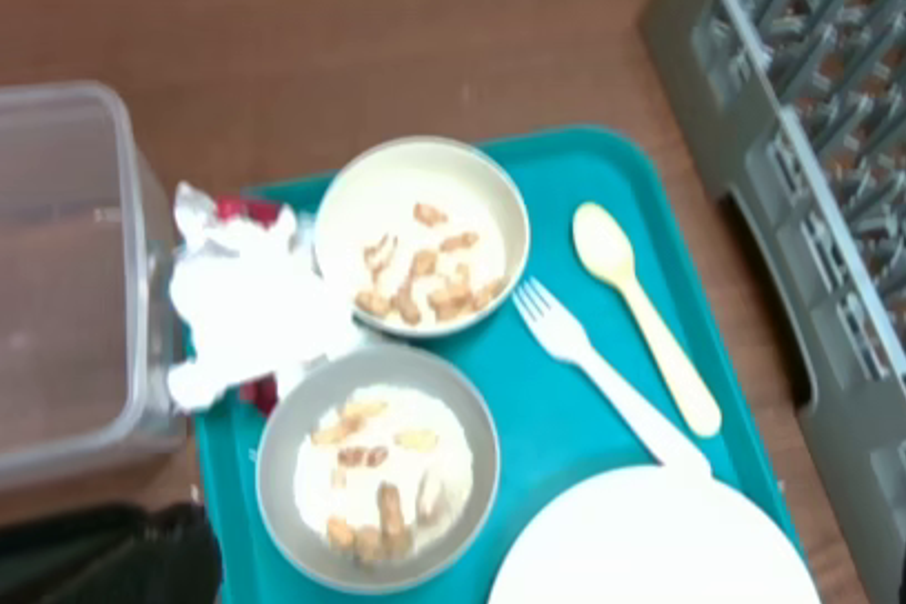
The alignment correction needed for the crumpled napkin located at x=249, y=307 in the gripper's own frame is 16.0 cm left and 10.0 cm down.
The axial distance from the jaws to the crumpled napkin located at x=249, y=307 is 25.6 cm.
